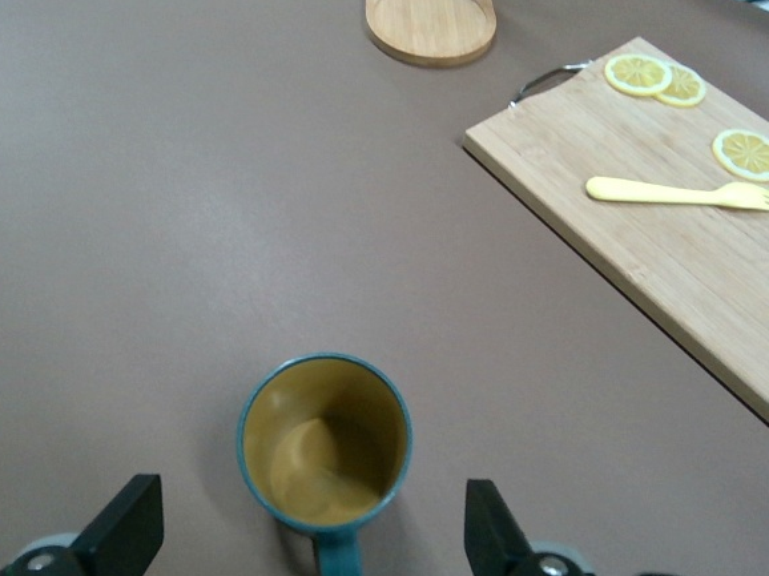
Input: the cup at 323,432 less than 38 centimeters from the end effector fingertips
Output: Yes.
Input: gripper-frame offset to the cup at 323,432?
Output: 0.5 centimeters to the left / 3.1 centimeters down / 16.6 centimeters forward.
